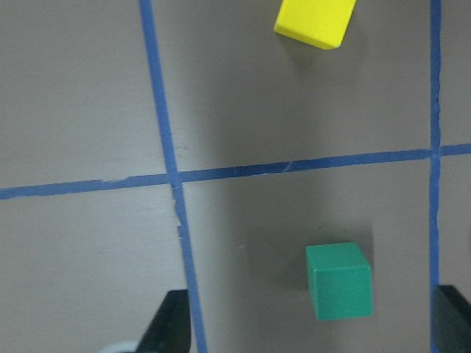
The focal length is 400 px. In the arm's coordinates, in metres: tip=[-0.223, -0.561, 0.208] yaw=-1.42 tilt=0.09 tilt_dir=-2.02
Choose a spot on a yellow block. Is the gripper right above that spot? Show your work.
Yellow block: at (319, 0)
Spot straight below the gripper: (274, 179)
Gap right in the picture ≈ 0.032 m
Gap up in the picture ≈ 0.146 m
Picture right, in the arm's axes = (cos(yaw), sin(yaw)) = (cos(-1.42), sin(-1.42)) = (0.150, -0.989)
Picture up, in the arm's axes = (-sin(yaw), cos(yaw)) = (0.989, 0.150)
Move = gap right * picture right + gap up * picture up = 0.032 * (0.150, -0.989) + 0.146 * (0.989, 0.150) = (0.149, -0.010) m
New position = tip + move = (-0.223, -0.561) + (0.149, -0.010) = (-0.074, -0.571) m
Length of the move = sqrt(0.149^2 + (-0.010)^2) = 0.149 m
Lined up (within 0.02 m)? 0.149 >= 0.02, so no
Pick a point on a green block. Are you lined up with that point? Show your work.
Green block: at (338, 268)
Spot straight below the gripper: (274, 179)
Gap right in the picture ≈ 0.050 m
Gap up in the picture ≈ -0.069 m
Picture right, in the arm's axes = (cos(yaw), sin(yaw)) = (cos(-1.42), sin(-1.42)) = (0.150, -0.989)
Picture up, in the arm's axes = (-sin(yaw), cos(yaw)) = (0.989, 0.150)
Move = gap right * picture right + gap up * picture up = 0.050 * (0.150, -0.989) + (-0.069) * (0.989, 0.150) = (-0.061, -0.060) m
New position = tip + move = (-0.223, -0.561) + (-0.061, -0.060) = (-0.284, -0.621) m
Length of the move = sqrt((-0.061)^2 + (-0.060)^2) = 0.086 m
Lined up (within 0.02 m)? 0.086 >= 0.02, so no
